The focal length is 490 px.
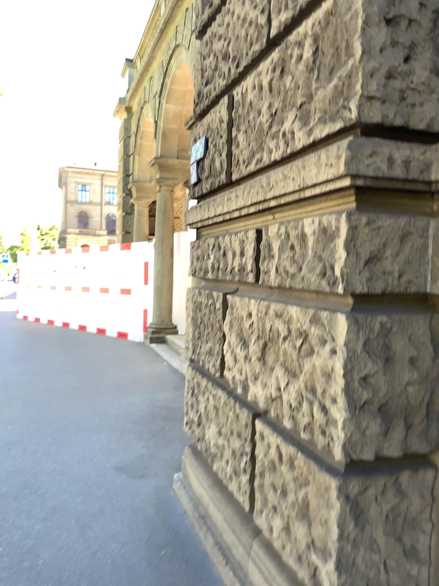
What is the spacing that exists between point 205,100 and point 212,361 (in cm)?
152

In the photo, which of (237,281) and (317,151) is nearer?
(317,151)

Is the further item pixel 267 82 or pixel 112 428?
pixel 112 428

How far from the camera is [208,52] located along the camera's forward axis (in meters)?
2.82

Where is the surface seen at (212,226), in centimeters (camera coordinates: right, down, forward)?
(-4, -35, 263)

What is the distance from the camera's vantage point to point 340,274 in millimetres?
1479

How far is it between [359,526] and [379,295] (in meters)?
0.73

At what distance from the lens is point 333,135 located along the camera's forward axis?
155 centimetres

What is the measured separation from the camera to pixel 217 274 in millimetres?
2596

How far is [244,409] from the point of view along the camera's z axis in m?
2.22

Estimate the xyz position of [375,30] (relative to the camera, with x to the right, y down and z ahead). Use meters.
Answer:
(0.45, -0.77, 1.43)

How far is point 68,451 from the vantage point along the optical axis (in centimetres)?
398

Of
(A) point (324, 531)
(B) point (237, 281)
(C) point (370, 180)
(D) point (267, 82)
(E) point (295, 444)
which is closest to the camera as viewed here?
(C) point (370, 180)

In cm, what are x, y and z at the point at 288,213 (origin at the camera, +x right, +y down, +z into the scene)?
(27, -31, 192)

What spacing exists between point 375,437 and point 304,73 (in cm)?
126

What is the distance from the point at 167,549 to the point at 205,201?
1.89 m

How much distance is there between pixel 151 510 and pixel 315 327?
2001 mm

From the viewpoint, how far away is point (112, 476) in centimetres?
351

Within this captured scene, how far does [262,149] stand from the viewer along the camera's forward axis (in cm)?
207

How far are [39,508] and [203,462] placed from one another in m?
1.08

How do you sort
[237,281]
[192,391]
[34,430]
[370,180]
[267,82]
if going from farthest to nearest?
[34,430] → [192,391] → [237,281] → [267,82] → [370,180]

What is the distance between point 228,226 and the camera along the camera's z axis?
2430 mm
